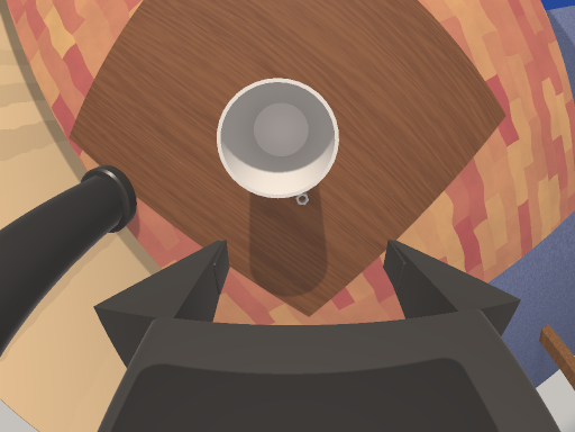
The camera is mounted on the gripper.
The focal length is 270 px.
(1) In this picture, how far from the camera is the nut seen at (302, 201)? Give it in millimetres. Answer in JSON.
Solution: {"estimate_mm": 305}
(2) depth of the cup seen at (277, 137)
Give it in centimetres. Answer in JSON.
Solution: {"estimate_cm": 27.7}
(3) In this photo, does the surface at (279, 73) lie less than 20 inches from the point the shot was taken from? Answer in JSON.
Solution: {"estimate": true}
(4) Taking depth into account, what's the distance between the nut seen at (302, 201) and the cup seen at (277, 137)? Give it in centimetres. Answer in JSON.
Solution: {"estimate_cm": 7.8}
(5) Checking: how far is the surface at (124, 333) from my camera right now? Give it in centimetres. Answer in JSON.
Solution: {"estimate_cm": 7.3}
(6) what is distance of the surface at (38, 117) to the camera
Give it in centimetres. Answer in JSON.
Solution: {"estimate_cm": 46.3}
